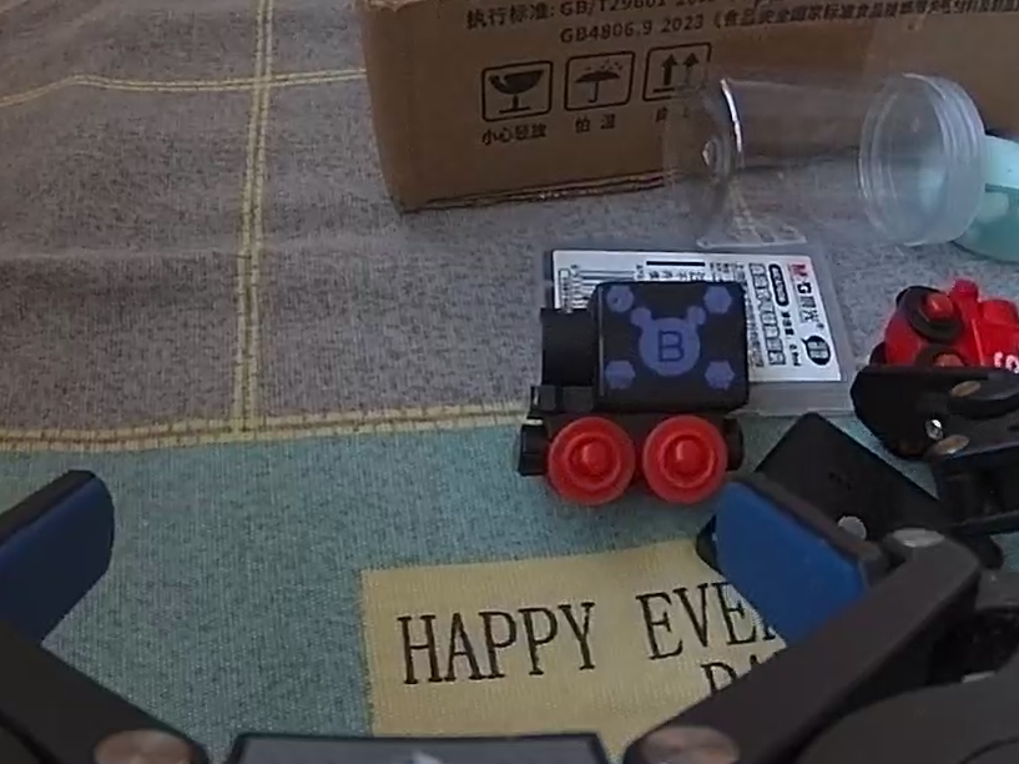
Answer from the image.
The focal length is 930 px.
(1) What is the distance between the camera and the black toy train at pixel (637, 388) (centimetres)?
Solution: The camera is 20.1 centimetres from the black toy train at pixel (637, 388).
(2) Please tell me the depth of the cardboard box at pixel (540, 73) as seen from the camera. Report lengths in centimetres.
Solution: Estimated at 25.2 centimetres.
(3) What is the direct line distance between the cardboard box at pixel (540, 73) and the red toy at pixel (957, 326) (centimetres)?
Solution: About 13.3 centimetres apart.
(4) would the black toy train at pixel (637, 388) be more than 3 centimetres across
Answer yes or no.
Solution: yes
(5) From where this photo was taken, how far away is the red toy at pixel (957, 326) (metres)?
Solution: 0.214 metres, roughly.
